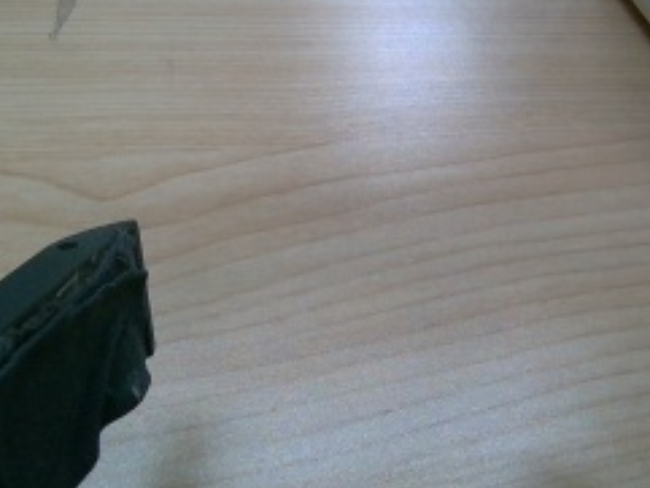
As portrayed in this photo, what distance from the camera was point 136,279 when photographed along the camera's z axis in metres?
0.085

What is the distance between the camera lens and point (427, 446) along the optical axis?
0.113m

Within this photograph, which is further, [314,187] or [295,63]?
[295,63]

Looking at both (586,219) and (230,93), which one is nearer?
(586,219)

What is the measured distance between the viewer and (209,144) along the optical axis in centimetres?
15.9

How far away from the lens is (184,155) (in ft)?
0.513

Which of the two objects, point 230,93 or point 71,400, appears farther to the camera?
point 230,93

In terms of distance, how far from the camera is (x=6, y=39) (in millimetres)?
182

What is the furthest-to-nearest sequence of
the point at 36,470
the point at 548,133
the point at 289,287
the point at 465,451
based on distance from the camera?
the point at 548,133, the point at 289,287, the point at 465,451, the point at 36,470

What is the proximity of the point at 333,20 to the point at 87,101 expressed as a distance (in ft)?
0.268

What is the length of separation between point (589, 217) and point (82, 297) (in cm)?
12.5

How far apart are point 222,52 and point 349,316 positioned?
0.099m

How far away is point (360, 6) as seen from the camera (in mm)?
201

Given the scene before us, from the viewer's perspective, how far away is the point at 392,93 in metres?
0.174

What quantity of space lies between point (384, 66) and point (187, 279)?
0.094 m

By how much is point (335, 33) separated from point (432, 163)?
63 mm

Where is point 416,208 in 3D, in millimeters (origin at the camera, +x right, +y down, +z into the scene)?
(24, -9, 148)

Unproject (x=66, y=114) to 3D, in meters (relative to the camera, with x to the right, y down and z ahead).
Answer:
(-0.069, -0.035, 0.163)

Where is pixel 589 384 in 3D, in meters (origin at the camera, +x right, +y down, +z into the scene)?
(0.057, 0.030, 0.121)

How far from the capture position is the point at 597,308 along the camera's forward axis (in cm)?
13.2

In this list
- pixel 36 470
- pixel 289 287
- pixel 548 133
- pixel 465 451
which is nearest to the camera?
pixel 36 470

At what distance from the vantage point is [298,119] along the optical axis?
166 millimetres

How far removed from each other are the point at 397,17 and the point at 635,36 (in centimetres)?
8.7
